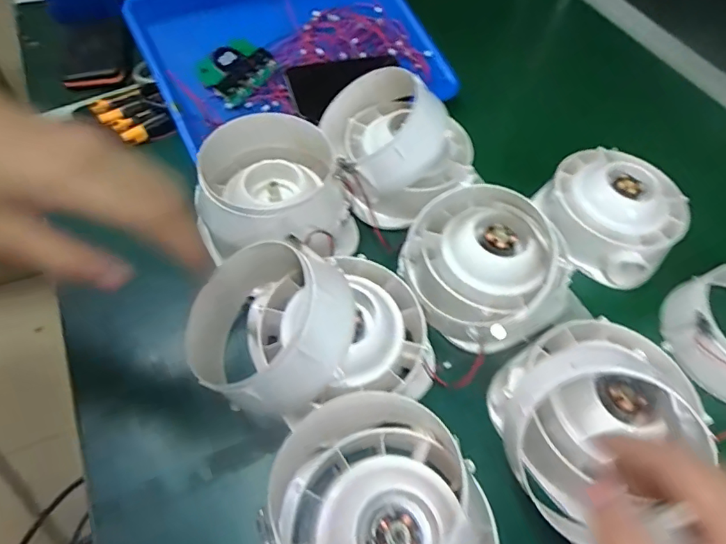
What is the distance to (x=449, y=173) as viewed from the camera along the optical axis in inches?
18.32

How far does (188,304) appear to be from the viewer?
0.361m

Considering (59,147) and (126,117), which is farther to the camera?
(126,117)

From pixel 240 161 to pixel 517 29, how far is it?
68.0cm

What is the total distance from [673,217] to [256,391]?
421 mm

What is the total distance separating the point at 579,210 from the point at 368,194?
210mm

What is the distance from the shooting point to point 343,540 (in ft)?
0.996

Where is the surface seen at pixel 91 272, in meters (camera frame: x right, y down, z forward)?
(-0.135, 0.000, 0.237)

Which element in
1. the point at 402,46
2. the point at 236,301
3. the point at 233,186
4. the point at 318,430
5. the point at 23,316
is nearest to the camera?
the point at 318,430

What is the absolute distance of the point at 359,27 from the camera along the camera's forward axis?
0.580m

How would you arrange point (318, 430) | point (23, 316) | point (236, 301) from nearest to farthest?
point (318, 430), point (236, 301), point (23, 316)

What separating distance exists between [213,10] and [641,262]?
0.538 metres

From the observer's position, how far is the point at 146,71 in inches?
21.18

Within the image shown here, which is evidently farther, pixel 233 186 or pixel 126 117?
pixel 126 117

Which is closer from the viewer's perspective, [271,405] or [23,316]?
[271,405]

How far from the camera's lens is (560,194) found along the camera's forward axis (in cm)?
47.1

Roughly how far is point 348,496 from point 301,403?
0.067 metres

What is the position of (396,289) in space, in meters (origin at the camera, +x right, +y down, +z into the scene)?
(0.027, 0.015, 0.399)

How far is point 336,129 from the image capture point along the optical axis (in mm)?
505

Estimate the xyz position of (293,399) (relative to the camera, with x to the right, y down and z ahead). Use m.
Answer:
(-0.048, 0.088, 0.336)

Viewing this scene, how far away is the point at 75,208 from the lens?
0.728 ft

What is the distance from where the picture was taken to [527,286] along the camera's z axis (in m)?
0.401

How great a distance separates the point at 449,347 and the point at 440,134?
0.189 m
